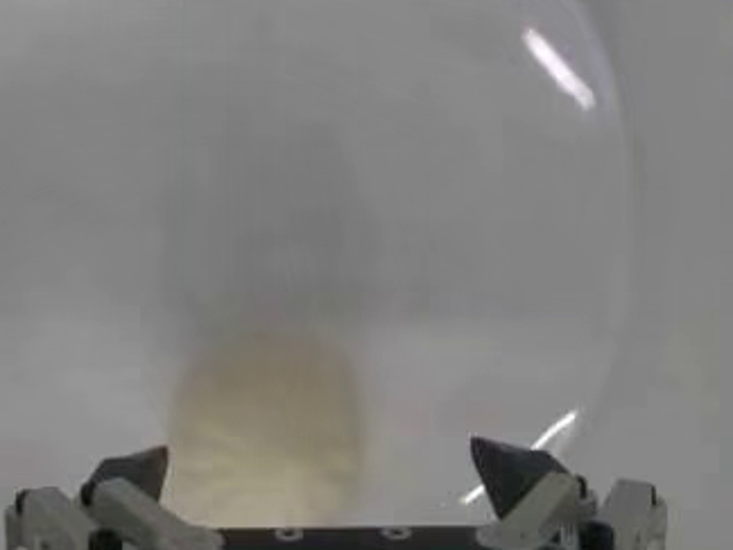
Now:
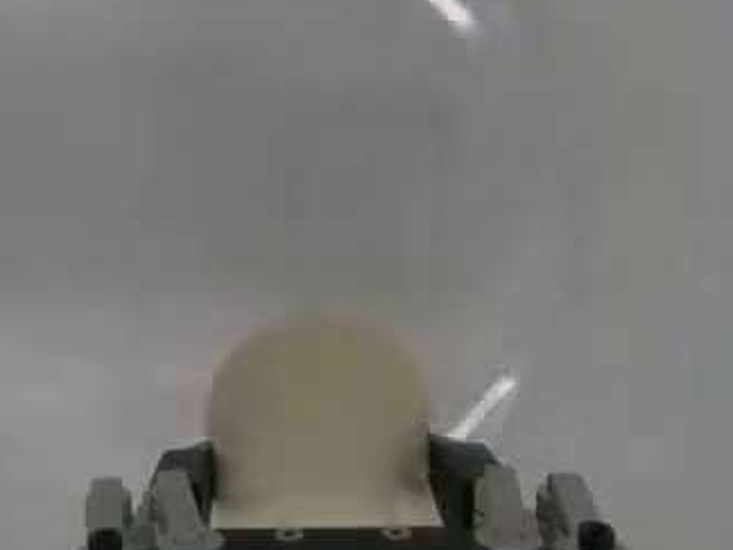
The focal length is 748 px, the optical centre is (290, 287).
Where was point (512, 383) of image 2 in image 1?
[573, 416]
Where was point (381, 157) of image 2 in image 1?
[463, 186]
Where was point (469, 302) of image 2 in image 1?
[537, 331]
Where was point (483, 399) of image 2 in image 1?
[543, 427]
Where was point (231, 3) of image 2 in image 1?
[335, 29]
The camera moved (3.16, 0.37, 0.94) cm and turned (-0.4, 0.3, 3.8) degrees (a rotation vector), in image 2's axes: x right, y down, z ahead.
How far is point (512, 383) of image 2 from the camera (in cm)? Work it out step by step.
Same point in image 1: (573, 416)
Lens distortion: small
With the camera's turn undone = (573, 416) rotated by (0.4, -0.3, -3.8) degrees = (576, 392)
Parallax in x = 576 - 512 = 64 px
Pixels from centre = 576 - 290 = 286 px
Depth = (focal length * move right - pixels from centre * move ahead) / parallax = (748 * 3.16 - 286 * 0.94) / 64 = (2363.68 - 268.84) / 64 = 2094.84 / 64 = 32.7 cm
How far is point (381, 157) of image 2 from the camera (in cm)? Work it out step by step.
Same point in image 1: (463, 186)
Lens distortion: small
With the camera's turn undone = (463, 186) rotated by (0.4, -0.3, -3.8) degrees = (452, 170)
Parallax in x = 452 - 381 = 71 px
Pixels from centre = 452 - 290 = 162 px
Depth = (focal length * move right - pixels from centre * move ahead) / parallax = (748 * 3.16 - 162 * 0.94) / 71 = (2363.68 - 152.28) / 71 = 2211.4 / 71 = 31.1 cm
